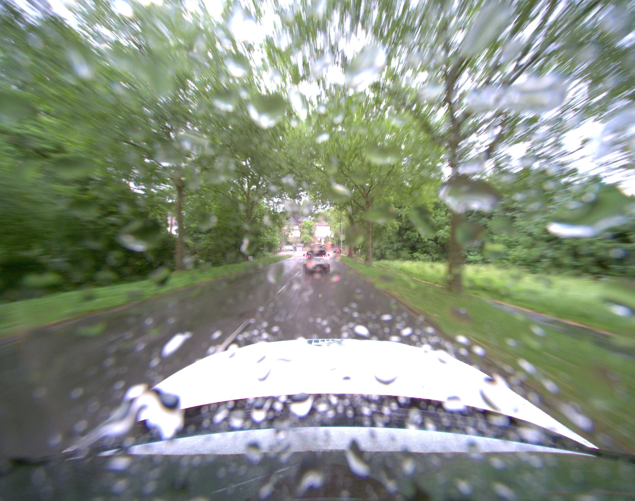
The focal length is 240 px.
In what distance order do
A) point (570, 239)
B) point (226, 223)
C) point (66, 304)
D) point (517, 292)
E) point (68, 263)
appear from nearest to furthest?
point (66, 304)
point (517, 292)
point (68, 263)
point (570, 239)
point (226, 223)

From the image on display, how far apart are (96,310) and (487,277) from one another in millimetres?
21229

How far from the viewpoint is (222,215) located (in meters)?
30.8

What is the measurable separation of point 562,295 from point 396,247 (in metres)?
33.6

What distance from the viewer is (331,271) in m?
14.6

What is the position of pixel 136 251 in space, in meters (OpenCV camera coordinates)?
(-17.14, 0.21, 21.91)

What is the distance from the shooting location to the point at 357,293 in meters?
8.22

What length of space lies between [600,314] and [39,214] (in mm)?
22813

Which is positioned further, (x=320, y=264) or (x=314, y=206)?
(x=314, y=206)

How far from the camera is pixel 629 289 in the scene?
13.0 m

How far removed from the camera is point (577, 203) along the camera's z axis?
69.5ft

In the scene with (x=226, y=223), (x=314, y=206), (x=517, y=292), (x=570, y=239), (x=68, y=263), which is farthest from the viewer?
(x=314, y=206)

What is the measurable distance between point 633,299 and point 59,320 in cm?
2028

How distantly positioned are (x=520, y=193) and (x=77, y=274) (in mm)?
25168

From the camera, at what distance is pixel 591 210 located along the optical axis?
20210mm

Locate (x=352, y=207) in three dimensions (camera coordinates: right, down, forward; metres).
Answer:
(4.65, -6.23, 36.18)

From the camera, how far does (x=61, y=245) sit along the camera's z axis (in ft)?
47.5

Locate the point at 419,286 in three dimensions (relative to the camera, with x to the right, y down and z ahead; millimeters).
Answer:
(3686, 1376, 8950)

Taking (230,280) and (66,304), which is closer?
(66,304)

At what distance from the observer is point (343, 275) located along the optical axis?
1374 centimetres

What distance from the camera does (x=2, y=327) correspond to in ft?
14.0

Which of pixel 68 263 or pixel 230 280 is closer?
pixel 230 280

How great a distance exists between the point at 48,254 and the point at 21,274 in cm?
411
